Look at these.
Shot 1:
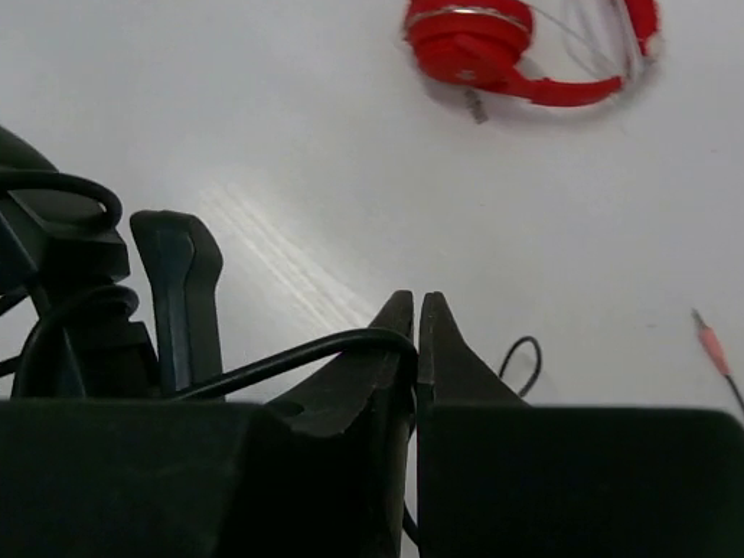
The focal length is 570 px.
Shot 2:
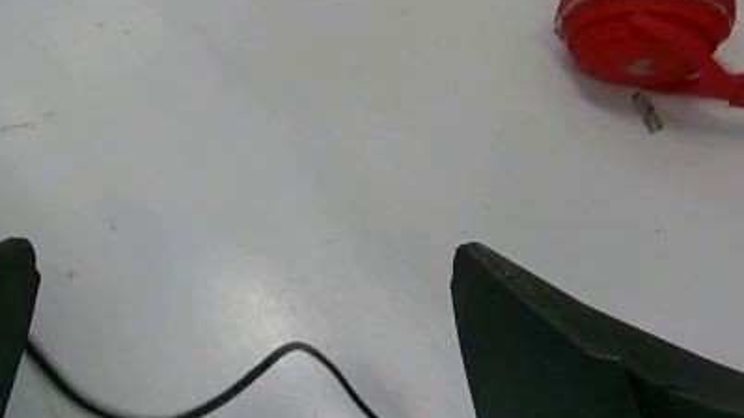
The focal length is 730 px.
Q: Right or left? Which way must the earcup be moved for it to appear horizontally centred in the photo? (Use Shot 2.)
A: Left
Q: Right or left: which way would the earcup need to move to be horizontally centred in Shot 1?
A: Left
